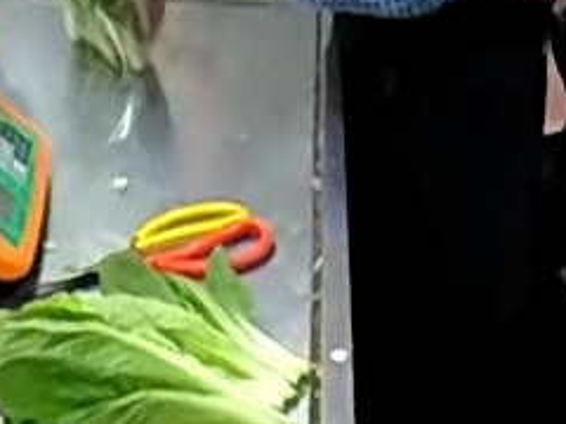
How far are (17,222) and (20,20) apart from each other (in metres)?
0.63

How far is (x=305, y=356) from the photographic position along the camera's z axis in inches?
33.12

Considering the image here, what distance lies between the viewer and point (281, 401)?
0.80m

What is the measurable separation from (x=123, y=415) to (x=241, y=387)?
0.303 ft

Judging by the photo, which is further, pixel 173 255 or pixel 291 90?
pixel 291 90

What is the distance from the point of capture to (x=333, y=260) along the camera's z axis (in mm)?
916

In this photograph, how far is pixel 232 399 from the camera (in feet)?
2.53

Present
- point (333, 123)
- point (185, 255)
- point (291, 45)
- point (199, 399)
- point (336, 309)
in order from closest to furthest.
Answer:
point (199, 399) < point (336, 309) < point (185, 255) < point (333, 123) < point (291, 45)

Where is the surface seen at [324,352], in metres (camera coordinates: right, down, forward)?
(0.026, 0.087, 0.826)

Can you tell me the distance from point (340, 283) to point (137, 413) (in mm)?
192

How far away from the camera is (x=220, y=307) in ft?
2.80

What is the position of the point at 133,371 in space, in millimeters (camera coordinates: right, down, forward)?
(-84, 89, 746)

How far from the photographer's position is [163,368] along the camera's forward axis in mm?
765

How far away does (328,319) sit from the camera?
84.3 cm

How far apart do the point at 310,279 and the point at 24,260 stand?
0.20 m

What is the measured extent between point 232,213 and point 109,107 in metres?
0.31

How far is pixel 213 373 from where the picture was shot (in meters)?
0.79

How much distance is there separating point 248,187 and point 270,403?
33.2 cm

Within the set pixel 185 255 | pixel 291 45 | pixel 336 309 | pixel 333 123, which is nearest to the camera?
pixel 336 309

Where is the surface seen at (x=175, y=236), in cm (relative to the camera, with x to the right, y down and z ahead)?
(-7.7, 1.8, 95.3)

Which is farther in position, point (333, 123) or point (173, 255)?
point (333, 123)

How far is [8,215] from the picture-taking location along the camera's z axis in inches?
37.54

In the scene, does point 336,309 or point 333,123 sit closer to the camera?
point 336,309
